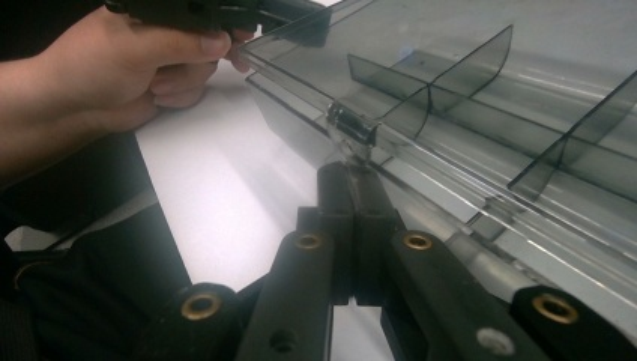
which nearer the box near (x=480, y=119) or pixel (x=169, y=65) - The box near (x=480, y=119).
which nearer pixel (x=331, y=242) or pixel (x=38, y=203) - Pixel (x=331, y=242).
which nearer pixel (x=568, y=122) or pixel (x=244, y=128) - Pixel (x=568, y=122).
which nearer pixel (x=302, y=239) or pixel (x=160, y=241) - Pixel (x=302, y=239).
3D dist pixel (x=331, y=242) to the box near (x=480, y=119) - 0.125 m.
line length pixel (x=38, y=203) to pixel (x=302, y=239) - 1.384 m.
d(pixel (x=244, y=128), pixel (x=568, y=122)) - 0.176 m.
